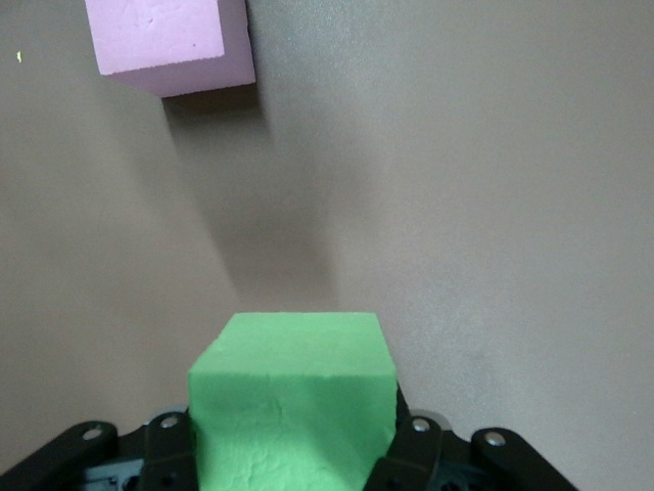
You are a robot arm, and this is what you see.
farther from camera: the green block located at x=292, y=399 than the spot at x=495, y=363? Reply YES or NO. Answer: NO.
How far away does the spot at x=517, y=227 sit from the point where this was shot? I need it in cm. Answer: The depth is 23.8 centimeters.
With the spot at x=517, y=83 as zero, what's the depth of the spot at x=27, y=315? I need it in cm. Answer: Looks like 4.8 centimeters.
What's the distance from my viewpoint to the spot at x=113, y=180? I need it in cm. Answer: Maybe 24.9 centimeters.
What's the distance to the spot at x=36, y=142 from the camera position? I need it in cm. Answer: 24.8 centimeters from the camera.
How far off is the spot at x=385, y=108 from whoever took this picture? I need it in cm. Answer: The camera is 23.1 centimeters from the spot at x=385, y=108.
